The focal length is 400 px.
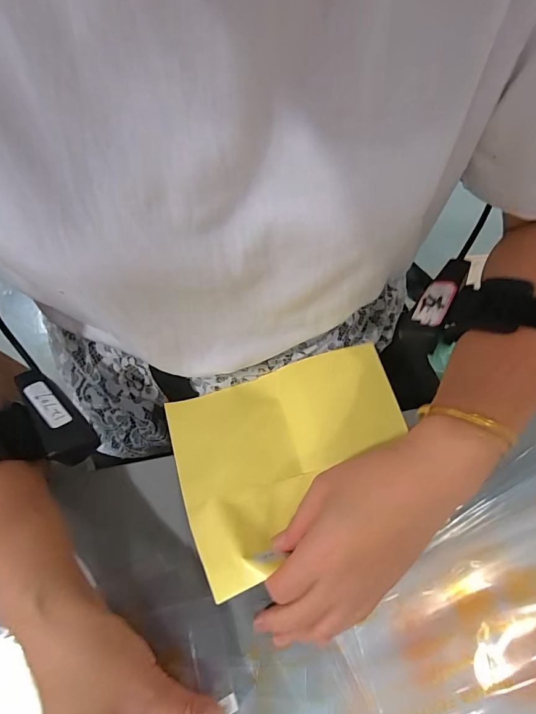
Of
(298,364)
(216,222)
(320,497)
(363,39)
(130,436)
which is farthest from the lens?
(130,436)

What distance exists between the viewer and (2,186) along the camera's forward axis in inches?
6.94

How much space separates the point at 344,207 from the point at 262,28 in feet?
0.266

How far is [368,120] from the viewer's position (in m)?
0.182

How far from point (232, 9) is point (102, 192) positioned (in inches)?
3.40

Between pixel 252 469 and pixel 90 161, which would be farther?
pixel 252 469

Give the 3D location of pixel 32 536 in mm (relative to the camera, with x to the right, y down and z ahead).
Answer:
(-141, 110, 236)

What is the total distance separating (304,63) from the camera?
0.167 metres

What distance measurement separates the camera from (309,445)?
12.74 inches

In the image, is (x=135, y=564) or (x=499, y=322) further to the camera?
(x=135, y=564)

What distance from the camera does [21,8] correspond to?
0.471 feet

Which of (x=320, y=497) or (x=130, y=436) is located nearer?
(x=320, y=497)

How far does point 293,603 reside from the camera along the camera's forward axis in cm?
23.5

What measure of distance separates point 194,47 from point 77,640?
0.278 metres

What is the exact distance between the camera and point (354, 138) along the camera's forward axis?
0.188m

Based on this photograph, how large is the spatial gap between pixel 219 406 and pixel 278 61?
0.245 metres

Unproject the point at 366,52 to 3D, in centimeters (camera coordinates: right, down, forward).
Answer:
(3.9, -11.4, 16.5)

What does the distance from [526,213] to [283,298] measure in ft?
0.545

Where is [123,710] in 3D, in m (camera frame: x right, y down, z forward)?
(-0.078, 0.194, 0.200)

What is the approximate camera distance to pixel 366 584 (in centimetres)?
22.8

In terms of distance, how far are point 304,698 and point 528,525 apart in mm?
214

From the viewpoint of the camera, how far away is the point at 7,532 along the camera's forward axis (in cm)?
22.8

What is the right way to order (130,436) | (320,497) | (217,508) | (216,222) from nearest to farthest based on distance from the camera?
(216,222) → (320,497) → (217,508) → (130,436)
